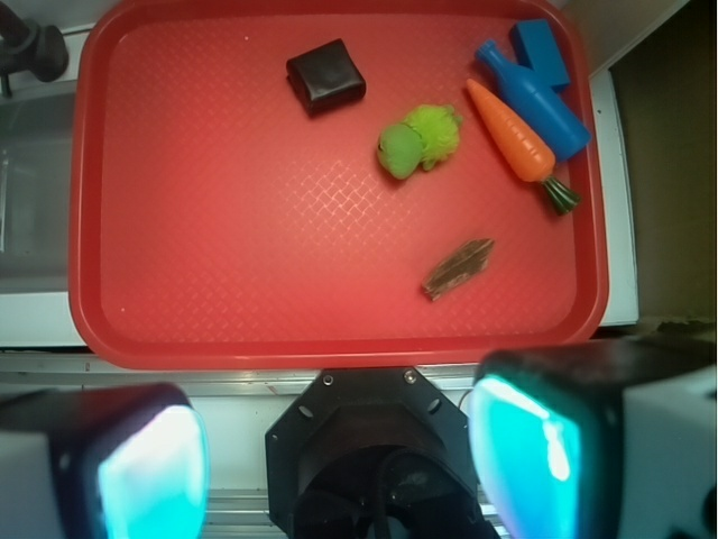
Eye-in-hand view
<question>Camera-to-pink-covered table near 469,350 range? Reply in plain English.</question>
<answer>I don't see any pink-covered table in this image.</answer>
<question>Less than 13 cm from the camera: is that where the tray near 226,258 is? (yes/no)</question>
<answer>no</answer>
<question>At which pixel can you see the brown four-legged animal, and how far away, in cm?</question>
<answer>I don't see any brown four-legged animal in this image.</answer>
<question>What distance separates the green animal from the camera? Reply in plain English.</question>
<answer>Measured from the camera, the green animal is 27.6 cm away.</answer>
